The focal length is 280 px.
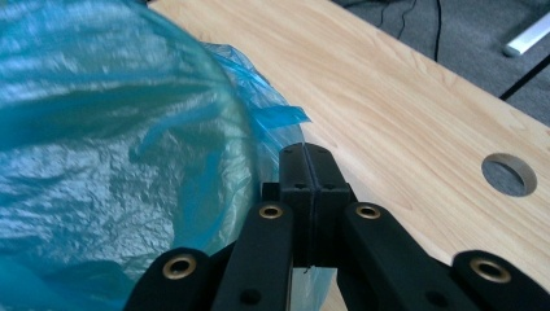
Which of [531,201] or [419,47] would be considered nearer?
[531,201]

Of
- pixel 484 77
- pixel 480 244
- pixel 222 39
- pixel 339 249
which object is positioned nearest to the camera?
pixel 339 249

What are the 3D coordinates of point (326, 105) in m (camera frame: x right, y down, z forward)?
(0.063, -0.061, 0.345)

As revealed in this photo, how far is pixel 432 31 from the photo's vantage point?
1.29 metres

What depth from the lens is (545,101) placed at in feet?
3.47

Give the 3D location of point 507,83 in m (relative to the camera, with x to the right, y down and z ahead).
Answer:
(0.929, -0.285, 1.114)

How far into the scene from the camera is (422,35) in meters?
1.28

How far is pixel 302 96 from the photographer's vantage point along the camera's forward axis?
1.162 ft

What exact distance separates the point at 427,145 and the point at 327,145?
0.11m

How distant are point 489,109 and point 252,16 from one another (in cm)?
35.1

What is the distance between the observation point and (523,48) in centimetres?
115.5

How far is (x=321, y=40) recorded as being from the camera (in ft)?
1.32

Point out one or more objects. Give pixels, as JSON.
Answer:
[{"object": "film", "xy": [97, 130]}]

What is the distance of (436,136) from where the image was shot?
313 millimetres

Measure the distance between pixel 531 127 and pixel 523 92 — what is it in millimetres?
1048

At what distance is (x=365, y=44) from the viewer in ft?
1.29

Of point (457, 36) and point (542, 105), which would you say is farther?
point (457, 36)

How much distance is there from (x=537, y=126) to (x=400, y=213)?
197mm
